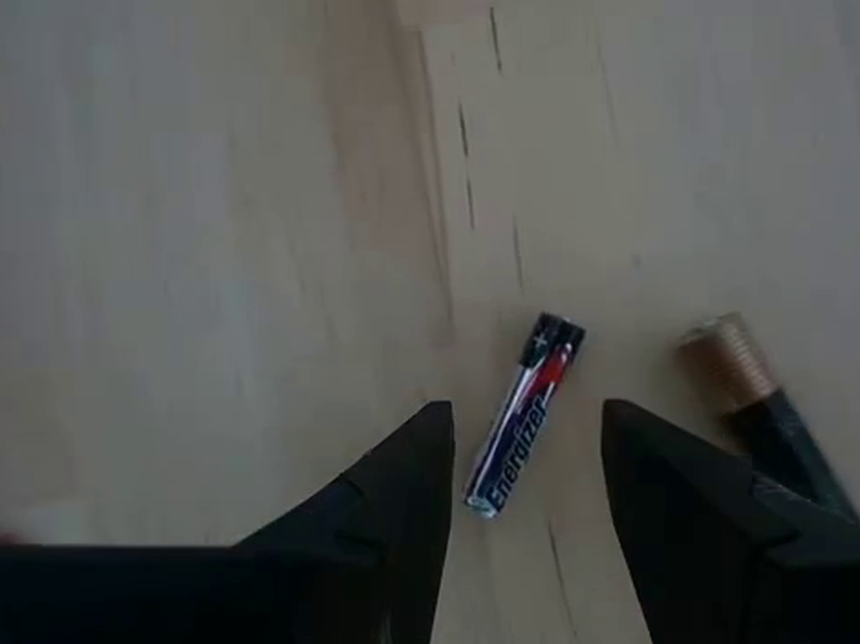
**Still short of the copper-ended battery at (752, 399) after the jaws advance 0.8 inches straight ahead?**
no

**distance left right from fingers to the copper-ended battery at (752, 399)? No need to be exact. Don't use digits.**
right by two inches

